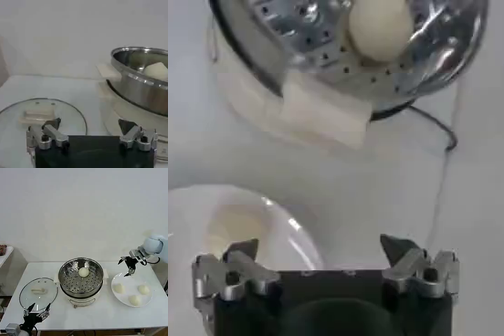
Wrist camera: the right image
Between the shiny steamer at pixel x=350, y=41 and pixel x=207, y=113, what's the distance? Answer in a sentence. It comes to 215 millimeters.
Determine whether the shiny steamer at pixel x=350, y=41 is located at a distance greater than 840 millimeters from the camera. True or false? False.
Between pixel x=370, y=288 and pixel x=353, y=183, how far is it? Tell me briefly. Roughly 356 millimeters in a straight line.
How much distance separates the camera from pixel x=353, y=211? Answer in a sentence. I'd say 473 millimeters.
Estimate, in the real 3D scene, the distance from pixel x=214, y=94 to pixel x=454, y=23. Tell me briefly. Looks like 315 millimeters.
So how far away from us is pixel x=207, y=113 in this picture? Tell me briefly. Around 401 millimeters.
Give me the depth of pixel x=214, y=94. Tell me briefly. About 409 millimeters from the camera.
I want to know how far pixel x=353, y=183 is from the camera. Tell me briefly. Roughly 480 millimeters.
